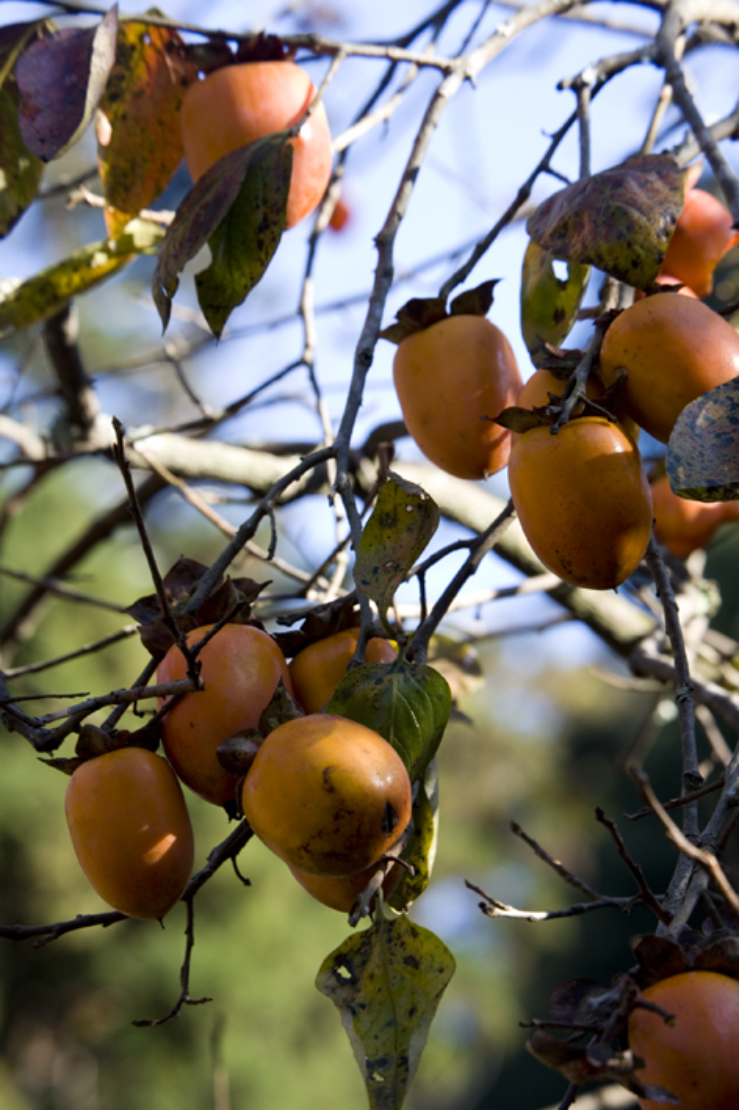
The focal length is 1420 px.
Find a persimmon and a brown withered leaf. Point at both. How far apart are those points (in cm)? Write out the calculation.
Persimmon: pixel (219, 703), depth ≈ 52.8 cm
Brown withered leaf: pixel (616, 218), depth ≈ 55.5 cm
Gap across the image ≈ 24.1 cm
Depth gap = 55.5 − 52.8 = 2.7 cm
Total distance = √(gap across the image² + depth gap²) = √(24.1² + 2.7²) = 24.3 cm
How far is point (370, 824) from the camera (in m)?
0.466
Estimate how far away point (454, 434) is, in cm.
64.5
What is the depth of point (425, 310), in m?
0.673
